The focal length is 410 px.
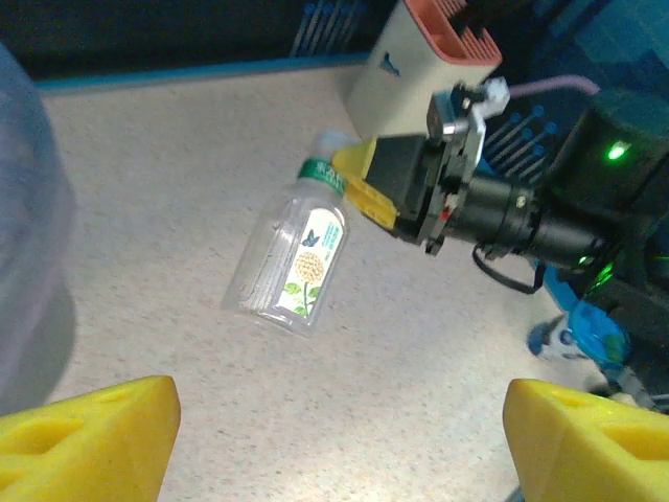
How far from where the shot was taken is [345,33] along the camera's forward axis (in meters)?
0.723

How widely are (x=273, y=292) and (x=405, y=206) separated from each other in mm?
110

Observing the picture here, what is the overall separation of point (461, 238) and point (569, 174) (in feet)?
0.277

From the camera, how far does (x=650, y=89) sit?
1.855 ft

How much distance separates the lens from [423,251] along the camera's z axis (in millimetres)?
629

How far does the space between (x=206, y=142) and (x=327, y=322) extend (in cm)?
29.3

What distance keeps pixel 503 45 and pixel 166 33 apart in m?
0.551

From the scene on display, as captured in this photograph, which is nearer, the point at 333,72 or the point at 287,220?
the point at 287,220

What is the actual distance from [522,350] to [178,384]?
49.8 centimetres

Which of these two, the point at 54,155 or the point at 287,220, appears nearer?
the point at 54,155

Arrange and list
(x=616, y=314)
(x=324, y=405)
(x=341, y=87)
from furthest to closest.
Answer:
1. (x=341, y=87)
2. (x=324, y=405)
3. (x=616, y=314)

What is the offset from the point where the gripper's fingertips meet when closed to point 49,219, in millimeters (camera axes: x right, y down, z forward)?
(-121, -47, 76)

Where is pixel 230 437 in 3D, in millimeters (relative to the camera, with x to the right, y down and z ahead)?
(-108, 194, 419)

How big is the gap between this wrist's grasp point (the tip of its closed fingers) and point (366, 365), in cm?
43.6

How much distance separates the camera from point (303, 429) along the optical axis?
1.481 ft

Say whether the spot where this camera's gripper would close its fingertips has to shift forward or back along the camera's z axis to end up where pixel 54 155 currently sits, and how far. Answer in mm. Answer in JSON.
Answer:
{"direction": "forward", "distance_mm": 84}

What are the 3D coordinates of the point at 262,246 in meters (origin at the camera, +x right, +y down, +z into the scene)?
(-0.049, -0.003, 0.278)

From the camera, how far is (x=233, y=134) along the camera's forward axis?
0.579 meters

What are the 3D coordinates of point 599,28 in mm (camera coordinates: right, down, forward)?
(388, -324, 589)

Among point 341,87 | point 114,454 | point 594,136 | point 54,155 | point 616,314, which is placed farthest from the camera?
point 341,87

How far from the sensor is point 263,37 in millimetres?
636

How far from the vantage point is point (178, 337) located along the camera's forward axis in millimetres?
439

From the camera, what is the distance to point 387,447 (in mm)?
481

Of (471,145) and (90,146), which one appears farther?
(90,146)

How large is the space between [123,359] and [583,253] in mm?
423

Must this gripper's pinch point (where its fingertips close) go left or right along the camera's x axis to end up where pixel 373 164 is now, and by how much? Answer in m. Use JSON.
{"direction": "right", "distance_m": 0.027}

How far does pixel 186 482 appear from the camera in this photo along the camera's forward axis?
0.388 m
